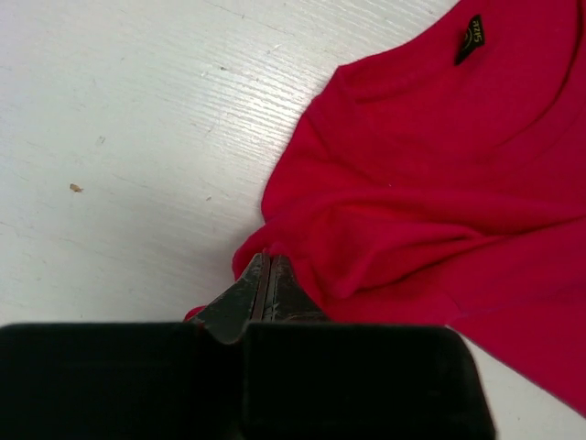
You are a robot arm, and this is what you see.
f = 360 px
Question: Is the separation between pixel [534, 256] and the camera under 10 cm? True or false?
Answer: false

Question: Not the pixel distance, the real one: how far is pixel [262, 184] from pixel [104, 72]? (in cm) Roughly is fine.
Answer: 10 cm

Question: Depth to pixel [271, 148], please. (in cm) Roughly is fine.
Answer: 20 cm

Question: How far is pixel [255, 153] from me, looking through this camera? (in cm) Roughly is fine.
Answer: 20 cm

Question: Estimate depth: pixel [239, 246]. (in cm) Roughly is fine.
Answer: 20 cm

Question: Please tell me the depth of pixel [262, 184] as seen from the camera. (in cm) Roughly is fine.
Answer: 20 cm

